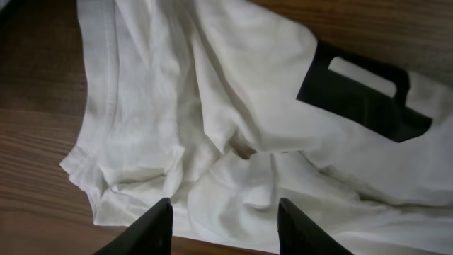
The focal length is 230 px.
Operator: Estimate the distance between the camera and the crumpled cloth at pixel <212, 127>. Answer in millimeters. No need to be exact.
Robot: 169
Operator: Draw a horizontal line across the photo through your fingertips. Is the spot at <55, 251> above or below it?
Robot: below
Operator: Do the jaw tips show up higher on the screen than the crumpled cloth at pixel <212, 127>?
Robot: no
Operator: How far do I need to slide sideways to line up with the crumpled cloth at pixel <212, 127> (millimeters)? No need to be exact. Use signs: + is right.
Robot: -10
